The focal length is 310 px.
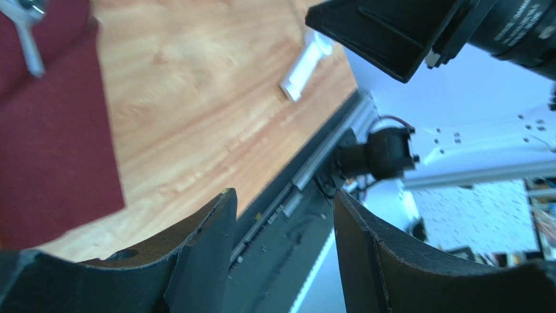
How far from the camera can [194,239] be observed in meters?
0.086

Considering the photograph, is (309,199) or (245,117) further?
(309,199)

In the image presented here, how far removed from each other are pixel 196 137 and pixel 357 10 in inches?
9.09

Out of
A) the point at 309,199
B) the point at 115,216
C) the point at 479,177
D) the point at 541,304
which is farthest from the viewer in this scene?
the point at 479,177

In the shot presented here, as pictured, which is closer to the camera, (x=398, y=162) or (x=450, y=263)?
(x=450, y=263)

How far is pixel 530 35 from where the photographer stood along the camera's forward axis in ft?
0.623

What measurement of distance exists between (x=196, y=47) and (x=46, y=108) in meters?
0.196

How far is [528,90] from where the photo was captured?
654 mm

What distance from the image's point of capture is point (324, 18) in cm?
20.3

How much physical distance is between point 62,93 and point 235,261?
24.7cm

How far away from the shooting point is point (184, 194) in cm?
33.3

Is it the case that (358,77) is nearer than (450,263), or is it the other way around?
(450,263)

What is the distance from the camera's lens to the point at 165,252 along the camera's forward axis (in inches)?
2.91

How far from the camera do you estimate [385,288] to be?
0.070 m

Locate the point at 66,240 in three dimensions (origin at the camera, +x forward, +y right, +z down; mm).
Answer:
(243, -166, 66)

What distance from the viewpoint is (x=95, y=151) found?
0.824ft

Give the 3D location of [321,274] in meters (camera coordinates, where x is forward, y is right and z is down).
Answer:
(0.495, 0.071, 0.191)

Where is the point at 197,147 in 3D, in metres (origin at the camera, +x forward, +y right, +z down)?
(0.357, -0.093, -0.011)

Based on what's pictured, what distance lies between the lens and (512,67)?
25.48 inches

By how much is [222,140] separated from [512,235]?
2782 millimetres

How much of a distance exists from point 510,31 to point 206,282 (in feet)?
0.752

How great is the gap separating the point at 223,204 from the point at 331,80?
1.923 feet

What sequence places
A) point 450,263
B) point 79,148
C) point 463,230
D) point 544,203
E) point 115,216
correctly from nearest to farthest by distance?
point 450,263
point 79,148
point 115,216
point 463,230
point 544,203
